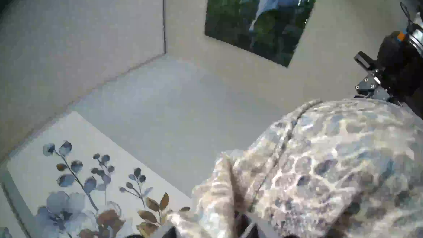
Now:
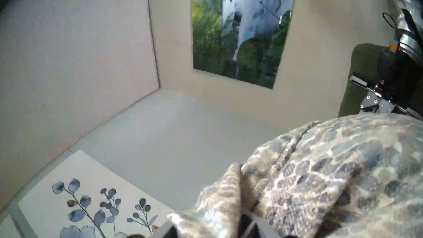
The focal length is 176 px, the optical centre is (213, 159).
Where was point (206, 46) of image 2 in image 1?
[221, 11]
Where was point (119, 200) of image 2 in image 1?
[112, 168]
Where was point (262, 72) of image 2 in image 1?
[279, 48]
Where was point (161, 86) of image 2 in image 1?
[167, 51]
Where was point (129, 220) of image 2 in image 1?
[121, 190]
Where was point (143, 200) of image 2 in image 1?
[138, 170]
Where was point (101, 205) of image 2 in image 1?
[93, 172]
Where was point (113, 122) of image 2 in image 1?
[113, 85]
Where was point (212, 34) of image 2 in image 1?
[230, 0]
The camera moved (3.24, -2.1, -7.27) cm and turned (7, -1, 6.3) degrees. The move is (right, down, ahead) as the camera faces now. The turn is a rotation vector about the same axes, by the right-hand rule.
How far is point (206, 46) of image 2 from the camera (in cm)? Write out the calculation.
Match in image 1: (221, 11)
Lens distortion: too large to triangulate
Depth: about 149.0 cm
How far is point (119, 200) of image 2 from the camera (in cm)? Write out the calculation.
Match in image 1: (112, 168)
Lens distortion: small
With the camera's turn undone = (112, 168) rotated by (-7, 1, -6.3) degrees = (117, 201)
Parallax in x = 117 - 119 = -2 px, too small to triangulate
Depth: about 102.1 cm
